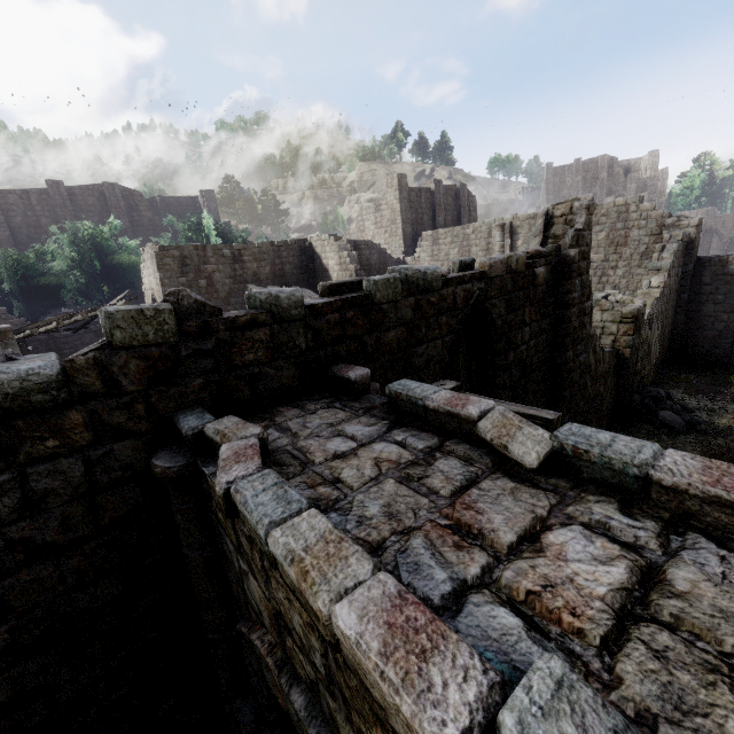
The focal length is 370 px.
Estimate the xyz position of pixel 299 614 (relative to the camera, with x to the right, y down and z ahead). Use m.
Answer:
(-0.33, 1.21, 1.80)

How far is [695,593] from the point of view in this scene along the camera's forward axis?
5.11 feet

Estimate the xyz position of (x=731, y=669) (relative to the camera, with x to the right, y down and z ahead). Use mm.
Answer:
(1270, 1054, 1280)

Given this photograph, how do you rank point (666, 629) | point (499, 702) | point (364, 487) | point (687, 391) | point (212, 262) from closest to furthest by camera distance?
point (499, 702) < point (666, 629) < point (364, 487) < point (687, 391) < point (212, 262)

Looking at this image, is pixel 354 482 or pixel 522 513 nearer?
pixel 522 513

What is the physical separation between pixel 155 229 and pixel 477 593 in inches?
1819

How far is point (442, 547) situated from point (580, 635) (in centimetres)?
68

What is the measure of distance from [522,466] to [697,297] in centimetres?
2423

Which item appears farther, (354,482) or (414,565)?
(354,482)

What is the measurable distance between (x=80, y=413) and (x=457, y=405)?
316 centimetres

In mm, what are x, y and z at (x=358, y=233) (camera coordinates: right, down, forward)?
(-853, -13243, 36375)

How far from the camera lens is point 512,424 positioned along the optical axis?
2680 mm

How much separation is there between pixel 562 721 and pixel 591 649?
1.84ft

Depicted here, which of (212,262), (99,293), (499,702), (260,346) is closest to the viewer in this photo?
(499,702)

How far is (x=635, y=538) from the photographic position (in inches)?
73.7

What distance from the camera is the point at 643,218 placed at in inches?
773

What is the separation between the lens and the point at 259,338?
4020 mm

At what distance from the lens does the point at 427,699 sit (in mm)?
1055

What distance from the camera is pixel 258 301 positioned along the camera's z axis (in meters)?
4.28

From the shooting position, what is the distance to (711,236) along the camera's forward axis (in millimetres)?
53562

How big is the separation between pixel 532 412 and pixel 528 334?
200 inches

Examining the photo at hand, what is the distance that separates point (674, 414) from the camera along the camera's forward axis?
43.9ft

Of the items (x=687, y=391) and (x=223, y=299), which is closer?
(x=687, y=391)
